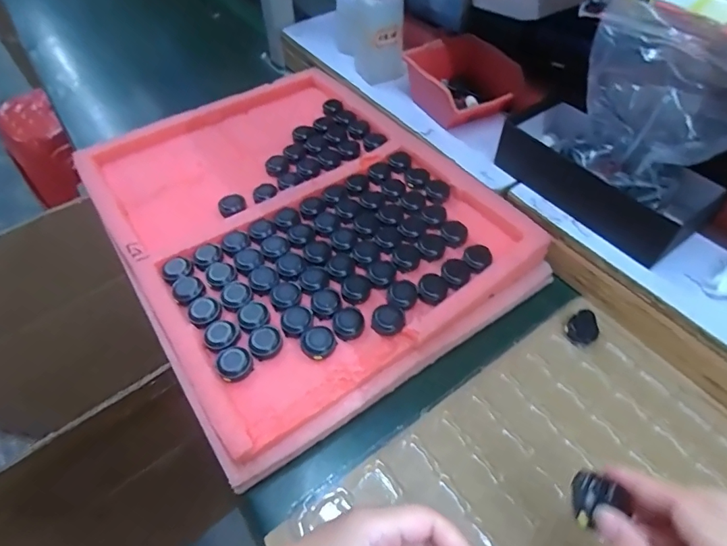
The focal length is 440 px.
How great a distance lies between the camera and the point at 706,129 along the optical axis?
352 millimetres

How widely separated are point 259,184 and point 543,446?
40.6 centimetres

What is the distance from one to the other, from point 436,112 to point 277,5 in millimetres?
338

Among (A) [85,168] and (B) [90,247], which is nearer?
(A) [85,168]

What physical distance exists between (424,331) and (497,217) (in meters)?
0.168

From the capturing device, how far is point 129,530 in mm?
696

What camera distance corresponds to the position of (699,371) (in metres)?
0.399

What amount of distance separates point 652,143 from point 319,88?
437mm

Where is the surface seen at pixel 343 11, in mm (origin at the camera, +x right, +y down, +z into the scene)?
(-28, -369, 621)

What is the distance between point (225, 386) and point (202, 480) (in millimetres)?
473

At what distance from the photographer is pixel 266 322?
409 mm

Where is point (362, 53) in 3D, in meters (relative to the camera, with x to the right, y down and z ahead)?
(-0.001, -0.299, 0.599)

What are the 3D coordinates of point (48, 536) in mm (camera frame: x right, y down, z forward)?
(-453, 379, 634)

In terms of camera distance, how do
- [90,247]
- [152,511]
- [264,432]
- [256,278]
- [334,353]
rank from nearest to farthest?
1. [264,432]
2. [334,353]
3. [256,278]
4. [152,511]
5. [90,247]

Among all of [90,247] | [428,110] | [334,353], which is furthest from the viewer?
[90,247]

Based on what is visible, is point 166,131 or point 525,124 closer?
point 525,124

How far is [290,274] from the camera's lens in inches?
17.40

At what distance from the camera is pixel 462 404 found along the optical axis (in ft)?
1.308

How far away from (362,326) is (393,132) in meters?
0.290

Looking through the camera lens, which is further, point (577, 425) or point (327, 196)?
point (327, 196)

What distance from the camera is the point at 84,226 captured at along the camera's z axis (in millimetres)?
841

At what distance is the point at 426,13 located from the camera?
67.8cm

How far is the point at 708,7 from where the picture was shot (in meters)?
0.906
